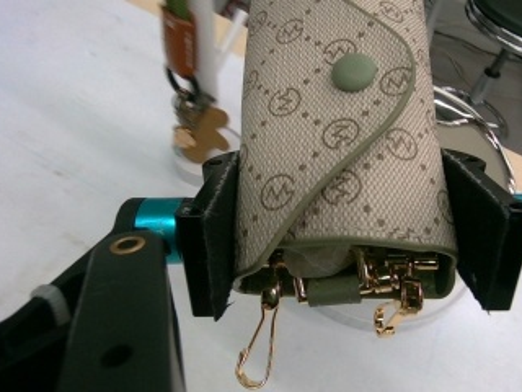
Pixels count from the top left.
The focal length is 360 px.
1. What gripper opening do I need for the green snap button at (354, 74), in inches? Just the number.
0.4
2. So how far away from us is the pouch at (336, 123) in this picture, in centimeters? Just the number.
9.2
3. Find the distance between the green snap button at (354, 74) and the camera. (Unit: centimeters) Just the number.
9.2
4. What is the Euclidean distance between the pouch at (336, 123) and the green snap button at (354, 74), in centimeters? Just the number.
1.4
